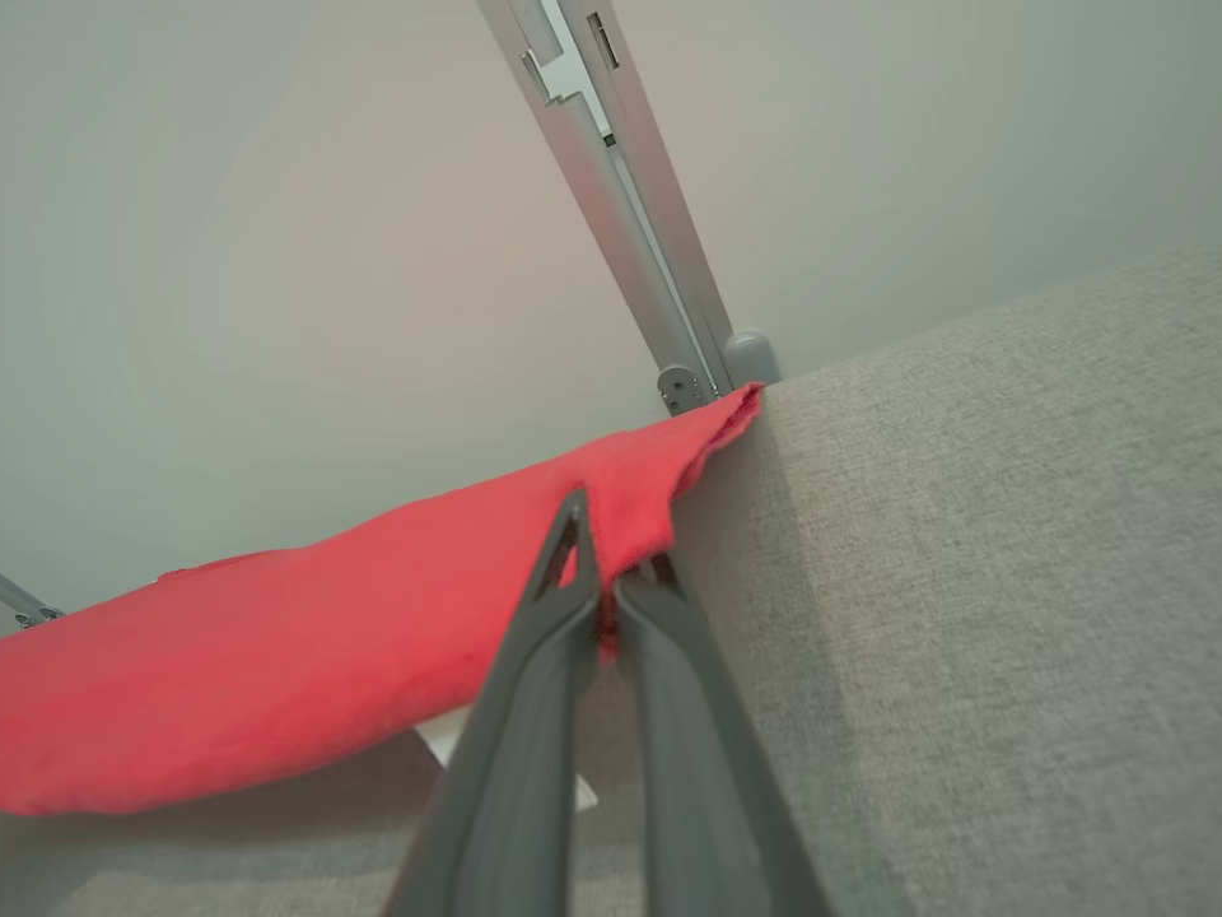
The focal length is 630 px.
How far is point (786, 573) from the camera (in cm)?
18.8
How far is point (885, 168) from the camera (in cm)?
45.3
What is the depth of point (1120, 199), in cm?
44.6
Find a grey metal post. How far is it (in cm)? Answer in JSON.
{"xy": [623, 205], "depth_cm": 48.8}
